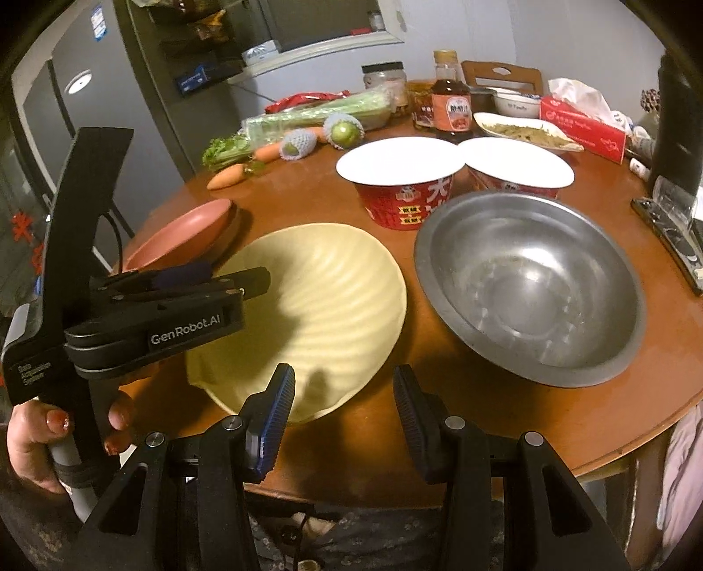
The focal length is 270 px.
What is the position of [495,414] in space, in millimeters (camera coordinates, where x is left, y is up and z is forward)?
(-75, -57, 113)

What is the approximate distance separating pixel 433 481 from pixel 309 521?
26.0 centimetres

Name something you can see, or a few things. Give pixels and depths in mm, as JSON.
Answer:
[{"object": "steel bowl", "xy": [532, 286], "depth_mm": 153}]

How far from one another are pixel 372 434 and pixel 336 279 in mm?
102

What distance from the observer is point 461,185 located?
0.821 feet

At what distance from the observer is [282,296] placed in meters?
0.188

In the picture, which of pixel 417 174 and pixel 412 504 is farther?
pixel 417 174

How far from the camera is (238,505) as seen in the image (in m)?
0.044

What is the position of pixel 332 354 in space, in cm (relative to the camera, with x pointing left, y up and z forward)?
(0.8, -3.1, 15.3)

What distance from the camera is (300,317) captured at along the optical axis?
0.575 ft

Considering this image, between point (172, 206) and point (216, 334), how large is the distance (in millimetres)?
493

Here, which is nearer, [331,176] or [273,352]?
[273,352]

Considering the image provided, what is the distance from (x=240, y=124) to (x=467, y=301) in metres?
1.539

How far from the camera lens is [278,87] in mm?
1048

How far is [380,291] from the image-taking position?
157 mm

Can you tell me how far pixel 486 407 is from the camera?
0.383 ft

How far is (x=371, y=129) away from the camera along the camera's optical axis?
1.437ft

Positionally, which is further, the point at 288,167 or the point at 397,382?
the point at 288,167
